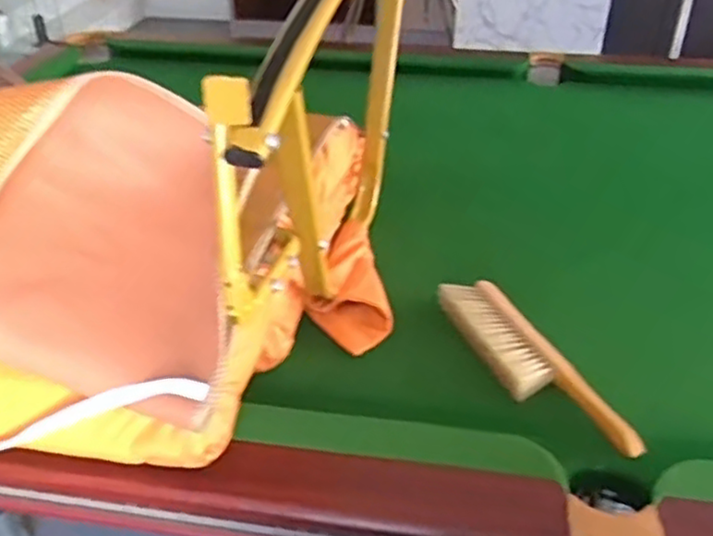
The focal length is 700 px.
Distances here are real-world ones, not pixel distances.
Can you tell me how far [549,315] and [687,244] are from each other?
30.5 cm

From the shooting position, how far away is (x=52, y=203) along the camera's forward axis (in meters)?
0.80

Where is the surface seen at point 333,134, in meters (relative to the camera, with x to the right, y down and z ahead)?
(-0.041, -0.240, 1.258)

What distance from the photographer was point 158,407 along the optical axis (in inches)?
27.19

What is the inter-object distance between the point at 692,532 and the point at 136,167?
73.6cm

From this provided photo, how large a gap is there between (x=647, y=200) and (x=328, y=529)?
101.7cm

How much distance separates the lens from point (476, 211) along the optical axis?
1473 mm

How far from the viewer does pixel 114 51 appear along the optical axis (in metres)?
2.09

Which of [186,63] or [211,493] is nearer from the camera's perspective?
[211,493]

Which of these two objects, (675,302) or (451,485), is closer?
(451,485)

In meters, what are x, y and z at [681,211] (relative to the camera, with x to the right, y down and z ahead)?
(0.669, -0.117, 1.442)

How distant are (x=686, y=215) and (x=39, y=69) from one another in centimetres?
171.1

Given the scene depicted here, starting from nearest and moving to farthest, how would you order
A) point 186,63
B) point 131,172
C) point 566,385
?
point 131,172
point 566,385
point 186,63

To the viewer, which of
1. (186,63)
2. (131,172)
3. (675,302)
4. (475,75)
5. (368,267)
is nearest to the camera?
(131,172)

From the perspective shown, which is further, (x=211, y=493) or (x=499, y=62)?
(x=499, y=62)

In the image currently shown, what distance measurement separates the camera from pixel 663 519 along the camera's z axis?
0.74m

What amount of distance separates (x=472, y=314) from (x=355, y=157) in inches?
17.12

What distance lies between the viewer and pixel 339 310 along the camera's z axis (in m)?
1.03

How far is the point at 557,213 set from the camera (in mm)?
1472

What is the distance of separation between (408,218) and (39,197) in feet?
2.65

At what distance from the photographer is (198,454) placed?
72.3 centimetres

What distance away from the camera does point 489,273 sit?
57.17 inches

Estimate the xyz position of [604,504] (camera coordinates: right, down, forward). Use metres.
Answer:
(0.314, 0.299, 0.887)
